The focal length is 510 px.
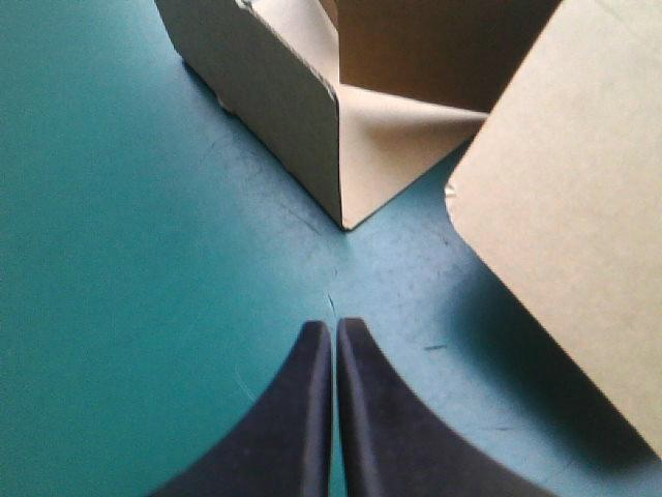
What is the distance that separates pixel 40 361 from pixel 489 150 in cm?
23.1

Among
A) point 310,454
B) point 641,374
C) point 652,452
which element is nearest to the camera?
point 310,454

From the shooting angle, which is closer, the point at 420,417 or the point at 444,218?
the point at 420,417

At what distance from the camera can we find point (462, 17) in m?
0.222

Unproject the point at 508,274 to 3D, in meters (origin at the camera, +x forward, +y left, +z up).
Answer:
(0.168, -0.059, -0.017)

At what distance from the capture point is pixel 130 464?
8.82 inches

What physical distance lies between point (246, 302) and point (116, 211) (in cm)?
9.8

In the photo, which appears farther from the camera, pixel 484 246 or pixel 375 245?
pixel 375 245

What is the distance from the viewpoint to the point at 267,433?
2.89 inches

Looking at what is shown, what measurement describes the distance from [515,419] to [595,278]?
0.091 meters

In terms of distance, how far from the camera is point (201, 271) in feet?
0.862

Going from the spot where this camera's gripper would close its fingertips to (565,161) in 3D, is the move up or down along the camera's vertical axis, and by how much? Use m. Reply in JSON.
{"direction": "up", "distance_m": 0.049}

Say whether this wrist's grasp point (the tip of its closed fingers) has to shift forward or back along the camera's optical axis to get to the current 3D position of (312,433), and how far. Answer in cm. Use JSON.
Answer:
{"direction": "back", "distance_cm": 4.7}

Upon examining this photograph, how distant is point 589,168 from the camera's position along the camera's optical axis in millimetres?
138

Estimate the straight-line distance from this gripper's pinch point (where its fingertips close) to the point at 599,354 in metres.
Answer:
0.084

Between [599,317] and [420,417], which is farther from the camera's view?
[599,317]

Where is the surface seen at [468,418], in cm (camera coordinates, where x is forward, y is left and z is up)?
(21.3, -5.8, -8.1)

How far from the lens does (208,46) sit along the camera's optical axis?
0.900 ft

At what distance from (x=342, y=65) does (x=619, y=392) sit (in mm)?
197

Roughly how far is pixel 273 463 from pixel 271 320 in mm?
181

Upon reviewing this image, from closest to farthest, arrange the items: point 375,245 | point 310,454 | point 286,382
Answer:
point 310,454, point 286,382, point 375,245

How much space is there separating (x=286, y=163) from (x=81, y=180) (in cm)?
12.4

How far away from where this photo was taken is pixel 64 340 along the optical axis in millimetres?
257

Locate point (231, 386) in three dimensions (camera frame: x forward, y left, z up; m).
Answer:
(0.233, 0.043, -0.074)

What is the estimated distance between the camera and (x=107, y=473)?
0.224 m

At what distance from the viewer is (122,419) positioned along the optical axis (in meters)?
0.234

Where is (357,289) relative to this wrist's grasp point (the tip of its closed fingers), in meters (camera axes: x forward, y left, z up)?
(0.126, -0.013, 0.000)
